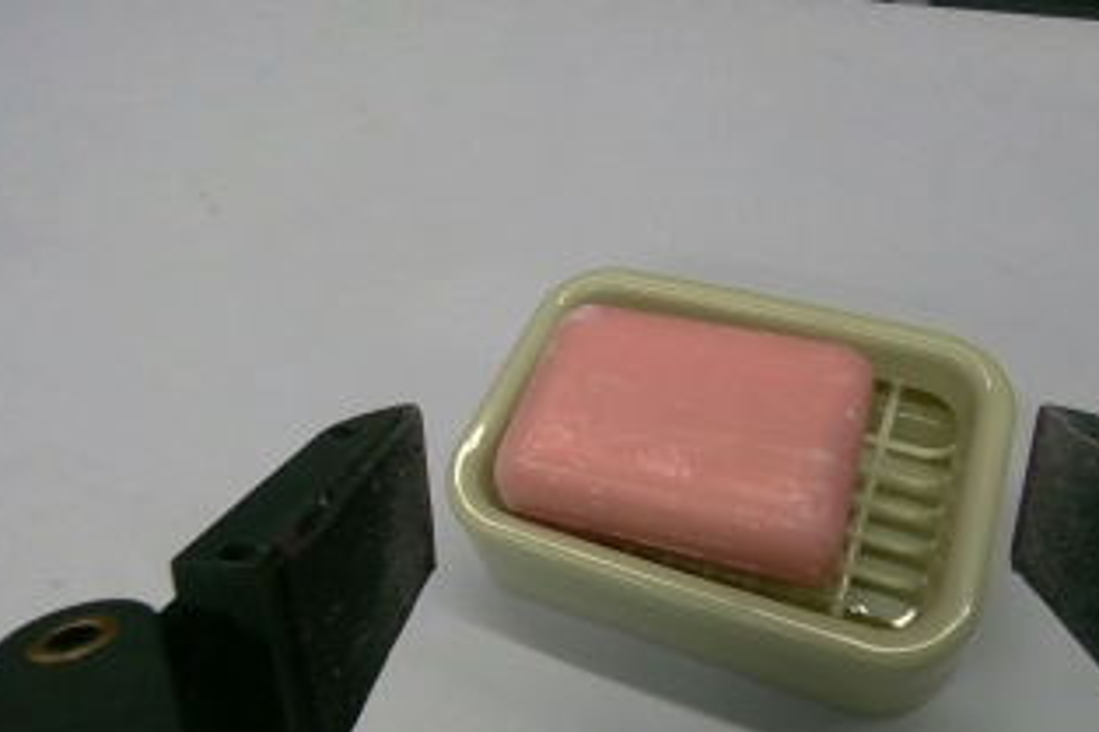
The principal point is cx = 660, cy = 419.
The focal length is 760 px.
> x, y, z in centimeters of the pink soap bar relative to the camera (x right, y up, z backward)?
0.5, -0.4, -16.1
